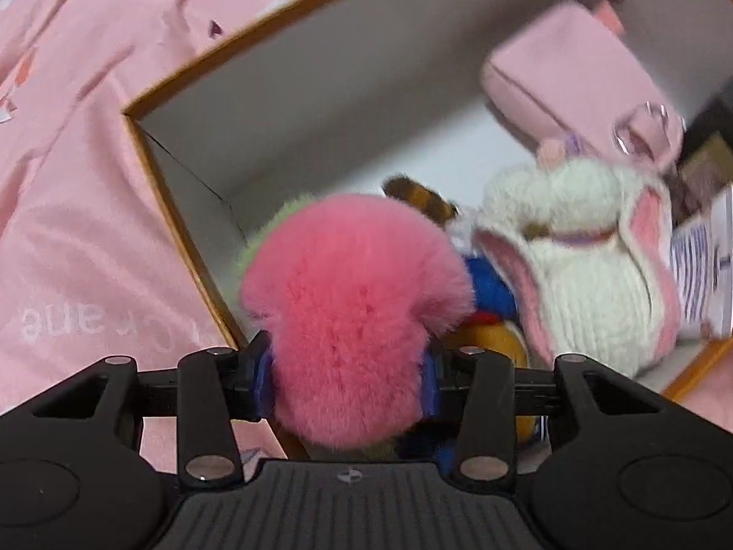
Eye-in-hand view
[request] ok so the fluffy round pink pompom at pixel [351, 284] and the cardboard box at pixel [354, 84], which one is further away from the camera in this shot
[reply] the cardboard box
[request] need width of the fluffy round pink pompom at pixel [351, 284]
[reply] approximately 5.9 centimetres
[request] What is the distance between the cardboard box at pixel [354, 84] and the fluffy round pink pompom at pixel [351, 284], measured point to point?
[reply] approximately 16.8 centimetres
